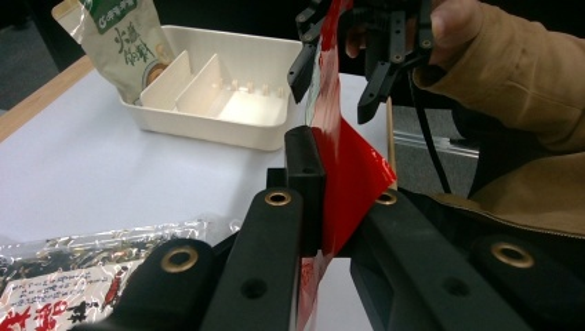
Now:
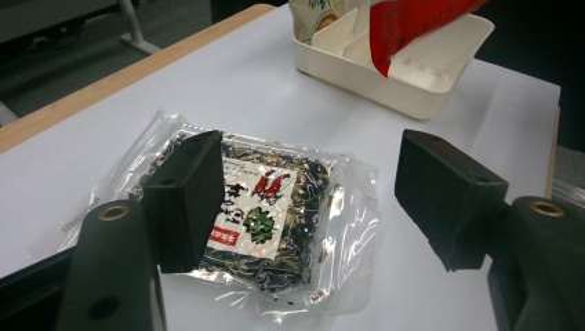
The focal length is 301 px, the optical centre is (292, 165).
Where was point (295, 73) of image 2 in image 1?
[140, 133]
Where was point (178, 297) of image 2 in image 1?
out of view
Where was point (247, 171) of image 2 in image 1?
[93, 280]
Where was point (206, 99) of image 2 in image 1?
[33, 199]
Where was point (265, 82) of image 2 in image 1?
[106, 154]
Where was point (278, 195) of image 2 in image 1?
hidden
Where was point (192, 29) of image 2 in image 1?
[38, 76]
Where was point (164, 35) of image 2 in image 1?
[1, 90]
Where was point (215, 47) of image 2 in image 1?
[37, 125]
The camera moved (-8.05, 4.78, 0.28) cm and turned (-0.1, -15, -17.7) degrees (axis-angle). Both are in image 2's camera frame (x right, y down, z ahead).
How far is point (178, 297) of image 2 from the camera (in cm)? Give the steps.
Match in image 1: out of view, so can't triangulate
Depth: about 22.6 cm
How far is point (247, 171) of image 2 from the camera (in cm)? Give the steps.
Match in image 1: (93, 280)
Lens distortion: small
With the camera's turn undone = (93, 280) rotated by (0.1, 15, 17.7) degrees = (170, 218)
Parallax in x = 170 - 247 = -77 px
Pixels from centre = 170 - 292 = -122 px
Depth = (focal length * move right - pixels from centre * move ahead) / parallax = (301 * (-8.05) - (-122) * 0.28) / (-77) = (-2423.05 - (-34.16)) / (-77) = -2388.89 / (-77) = 31.0 cm
